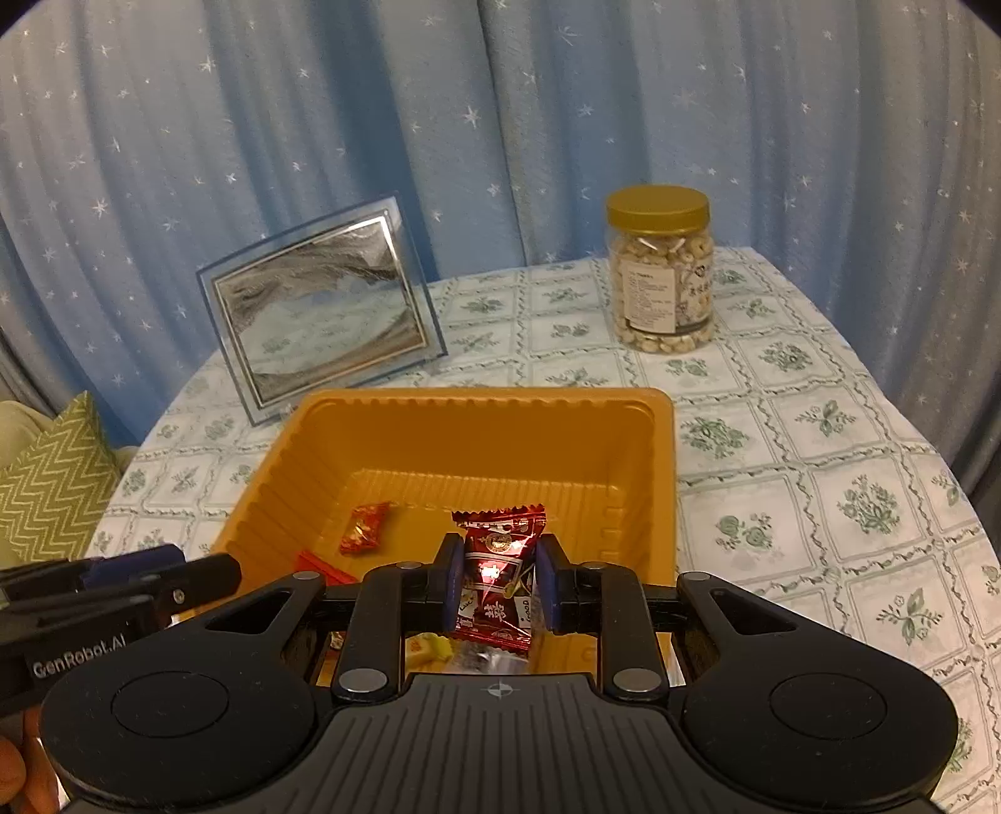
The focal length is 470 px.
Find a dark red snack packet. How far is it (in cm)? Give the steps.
Location: (502, 538)
Opposite edges: (499, 510), (502, 647)
Apparent size = √((502 - 499)² + (647 - 510)²) = 137 px
Actual size ≈ 4.4 cm
Distance = focal length · actual size / apparent size = 470 · 4.4 / 137 = 15.1 cm
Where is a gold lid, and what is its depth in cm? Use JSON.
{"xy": [648, 207], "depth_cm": 34.6}
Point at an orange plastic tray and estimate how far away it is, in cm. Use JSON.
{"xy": [592, 456], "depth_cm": 30.3}
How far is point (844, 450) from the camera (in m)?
0.28
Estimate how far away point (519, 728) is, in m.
0.05
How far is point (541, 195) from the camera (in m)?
0.57
